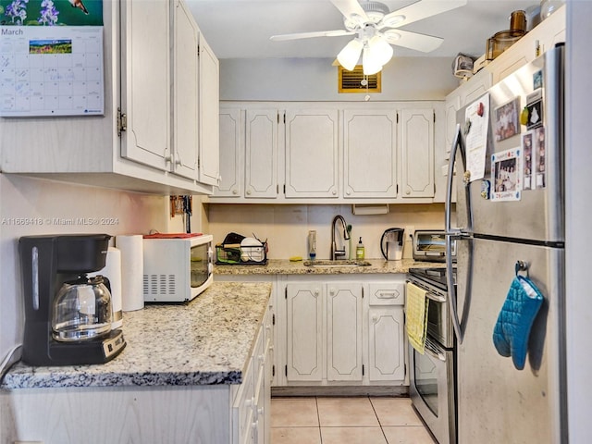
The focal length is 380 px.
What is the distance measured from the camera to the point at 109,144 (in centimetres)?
100

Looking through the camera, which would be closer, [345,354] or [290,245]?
[345,354]

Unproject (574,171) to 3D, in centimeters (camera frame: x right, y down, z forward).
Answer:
(72, -13, 98)

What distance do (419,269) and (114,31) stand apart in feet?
7.37

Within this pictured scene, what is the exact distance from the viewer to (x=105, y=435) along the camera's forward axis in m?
0.94

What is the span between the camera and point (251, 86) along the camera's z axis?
10.2ft

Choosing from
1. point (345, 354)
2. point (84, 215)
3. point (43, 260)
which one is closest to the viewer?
point (43, 260)

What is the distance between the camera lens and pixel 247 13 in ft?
7.85

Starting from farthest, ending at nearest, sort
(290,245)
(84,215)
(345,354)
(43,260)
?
(290,245) > (345,354) > (84,215) > (43,260)

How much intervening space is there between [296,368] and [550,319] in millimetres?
2045

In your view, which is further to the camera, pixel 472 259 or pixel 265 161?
pixel 265 161

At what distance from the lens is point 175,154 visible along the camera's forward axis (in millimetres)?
1472

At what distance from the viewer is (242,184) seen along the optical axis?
3.06m

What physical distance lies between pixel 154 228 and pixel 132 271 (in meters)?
0.63

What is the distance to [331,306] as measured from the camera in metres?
2.77

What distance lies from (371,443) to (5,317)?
6.51 feet

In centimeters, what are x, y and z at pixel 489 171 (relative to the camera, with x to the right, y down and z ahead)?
(67, -17, 132)

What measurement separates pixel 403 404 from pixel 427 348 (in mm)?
685

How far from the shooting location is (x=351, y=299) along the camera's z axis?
9.07 ft

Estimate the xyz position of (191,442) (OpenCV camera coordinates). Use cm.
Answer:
(-26, 54, 93)

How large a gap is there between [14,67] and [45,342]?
0.71 meters

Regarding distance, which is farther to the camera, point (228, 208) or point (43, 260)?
point (228, 208)

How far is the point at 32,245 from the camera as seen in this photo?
100cm
